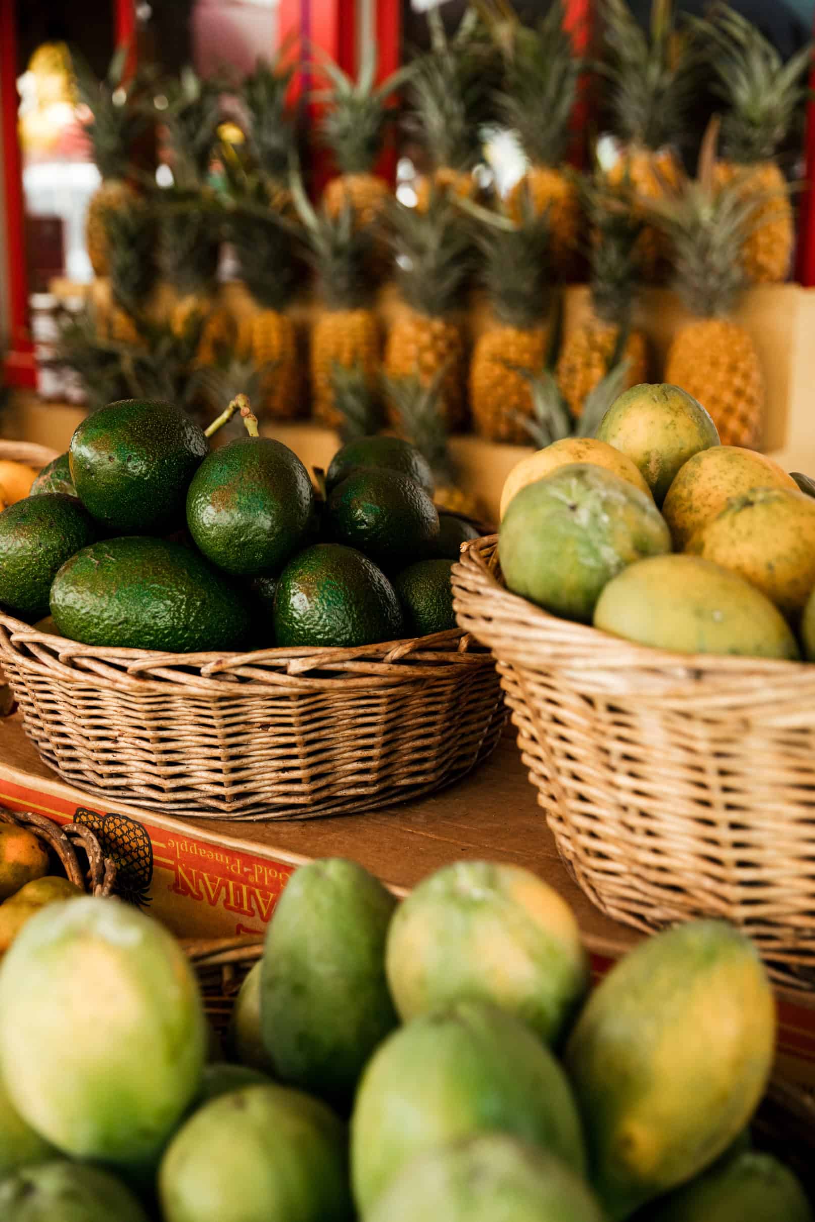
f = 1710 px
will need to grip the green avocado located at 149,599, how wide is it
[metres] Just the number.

0.077

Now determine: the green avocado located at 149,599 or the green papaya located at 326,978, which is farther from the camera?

green avocado

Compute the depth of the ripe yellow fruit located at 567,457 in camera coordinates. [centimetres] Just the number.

114.4

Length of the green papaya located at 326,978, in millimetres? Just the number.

132

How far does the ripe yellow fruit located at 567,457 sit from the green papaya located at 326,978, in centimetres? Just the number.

39.0

